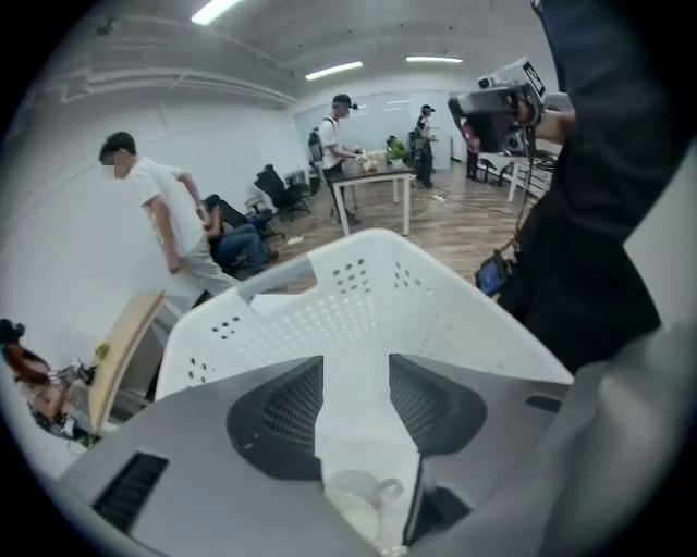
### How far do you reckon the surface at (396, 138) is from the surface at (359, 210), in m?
2.96 m

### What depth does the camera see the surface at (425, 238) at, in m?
1.81 m

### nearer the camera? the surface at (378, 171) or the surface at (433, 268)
the surface at (433, 268)

